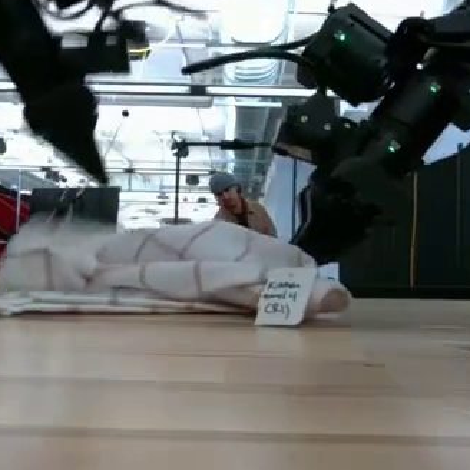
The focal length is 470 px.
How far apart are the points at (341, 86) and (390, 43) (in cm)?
5.5
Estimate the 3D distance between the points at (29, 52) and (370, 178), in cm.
30.7
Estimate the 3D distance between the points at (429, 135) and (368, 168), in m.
0.107
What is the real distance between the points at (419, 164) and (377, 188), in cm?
9.3
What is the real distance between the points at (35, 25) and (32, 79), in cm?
4.5
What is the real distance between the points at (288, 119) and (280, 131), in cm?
1.6
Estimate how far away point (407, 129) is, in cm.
36.3
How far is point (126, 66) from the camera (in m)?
0.435
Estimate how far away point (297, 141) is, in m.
0.365
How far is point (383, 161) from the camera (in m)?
0.362
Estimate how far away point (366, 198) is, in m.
0.296
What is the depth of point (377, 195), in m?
0.296
